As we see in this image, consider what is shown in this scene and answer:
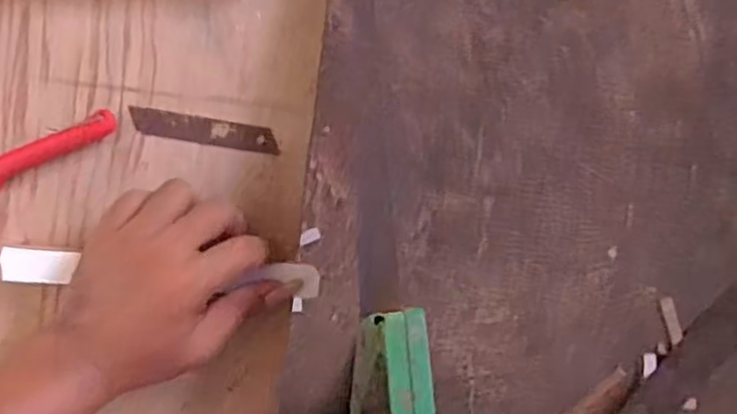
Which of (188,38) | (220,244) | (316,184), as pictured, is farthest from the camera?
(316,184)

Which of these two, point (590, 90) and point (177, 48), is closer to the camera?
point (177, 48)

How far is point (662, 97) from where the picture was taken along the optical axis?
1.22 m

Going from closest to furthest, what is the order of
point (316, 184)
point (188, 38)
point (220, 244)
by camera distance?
1. point (220, 244)
2. point (188, 38)
3. point (316, 184)

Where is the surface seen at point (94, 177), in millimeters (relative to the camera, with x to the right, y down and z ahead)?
(-183, -20, 463)

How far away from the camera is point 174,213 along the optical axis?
0.42 metres

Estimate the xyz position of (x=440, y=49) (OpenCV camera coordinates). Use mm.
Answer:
(124, -273, 1203)

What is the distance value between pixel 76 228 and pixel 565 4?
968 mm

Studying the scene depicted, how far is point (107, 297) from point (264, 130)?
14.8cm

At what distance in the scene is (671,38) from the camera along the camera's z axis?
47.18 inches

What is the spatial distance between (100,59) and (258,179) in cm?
13.3

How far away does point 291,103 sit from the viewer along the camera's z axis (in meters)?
0.47

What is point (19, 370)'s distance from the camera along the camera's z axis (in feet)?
1.25

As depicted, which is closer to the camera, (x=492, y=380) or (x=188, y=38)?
(x=188, y=38)

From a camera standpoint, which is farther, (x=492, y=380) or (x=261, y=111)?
(x=492, y=380)

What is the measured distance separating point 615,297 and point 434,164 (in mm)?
388

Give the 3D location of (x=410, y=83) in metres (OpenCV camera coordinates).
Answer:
(0.072, -0.213, 1.203)

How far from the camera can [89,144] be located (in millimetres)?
455

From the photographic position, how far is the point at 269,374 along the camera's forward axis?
18.76 inches

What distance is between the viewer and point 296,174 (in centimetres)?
47.2

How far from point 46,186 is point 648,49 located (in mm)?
1051

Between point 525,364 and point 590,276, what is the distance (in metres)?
0.19

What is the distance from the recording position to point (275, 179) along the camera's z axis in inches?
18.45
